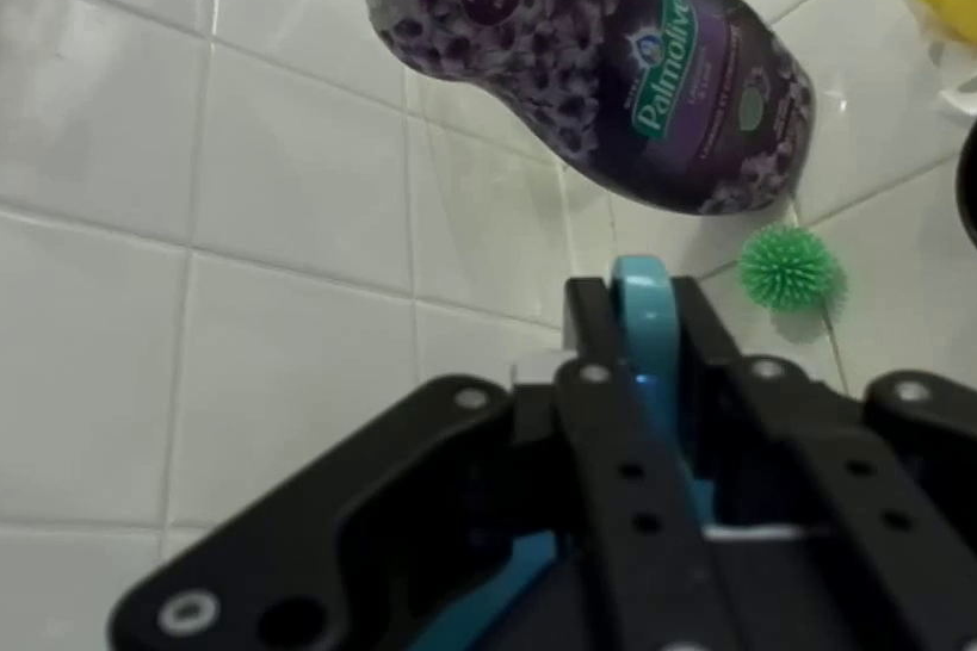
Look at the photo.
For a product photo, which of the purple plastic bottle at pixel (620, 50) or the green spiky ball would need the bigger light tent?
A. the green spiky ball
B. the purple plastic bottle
B
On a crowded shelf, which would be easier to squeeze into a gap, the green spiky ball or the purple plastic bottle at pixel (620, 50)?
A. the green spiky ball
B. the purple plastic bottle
A
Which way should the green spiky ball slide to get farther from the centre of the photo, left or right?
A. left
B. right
B
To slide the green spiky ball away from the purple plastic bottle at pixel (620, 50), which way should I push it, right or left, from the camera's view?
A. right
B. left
A
